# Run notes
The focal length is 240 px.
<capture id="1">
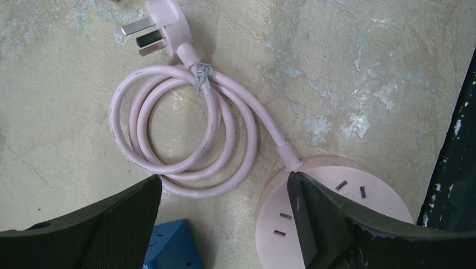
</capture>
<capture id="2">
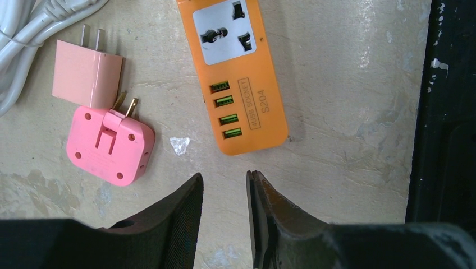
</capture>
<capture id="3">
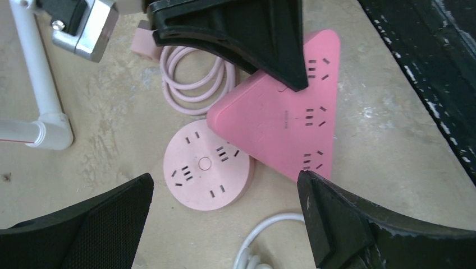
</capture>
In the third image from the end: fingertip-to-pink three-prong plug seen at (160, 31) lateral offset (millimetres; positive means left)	43
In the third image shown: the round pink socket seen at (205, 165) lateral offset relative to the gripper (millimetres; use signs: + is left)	32
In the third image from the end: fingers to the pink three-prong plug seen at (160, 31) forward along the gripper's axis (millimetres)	70
